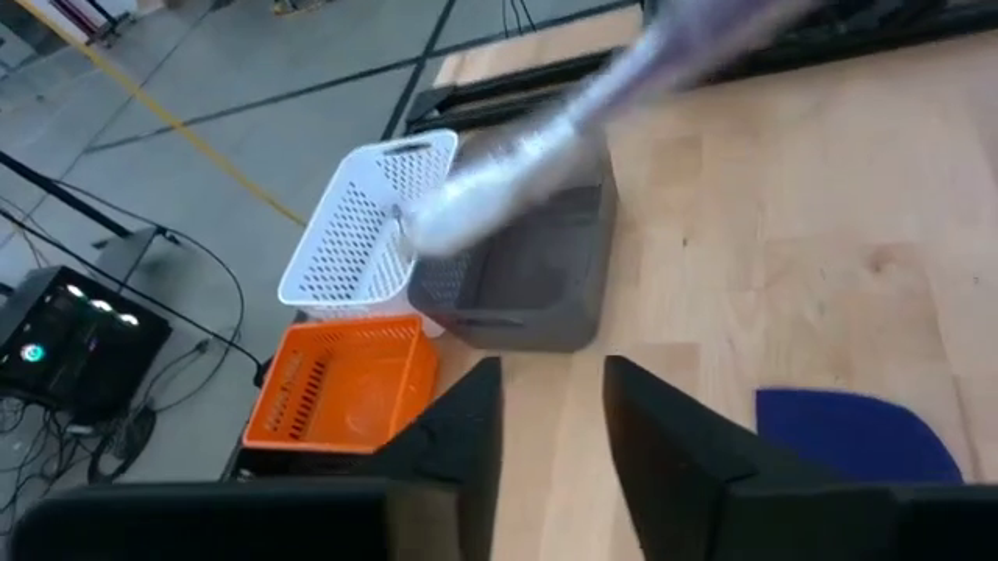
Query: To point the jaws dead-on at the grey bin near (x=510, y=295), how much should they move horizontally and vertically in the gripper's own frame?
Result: Left by 0.5 centimeters; down by 10.7 centimeters
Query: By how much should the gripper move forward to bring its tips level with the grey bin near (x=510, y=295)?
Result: About 32.6 centimeters
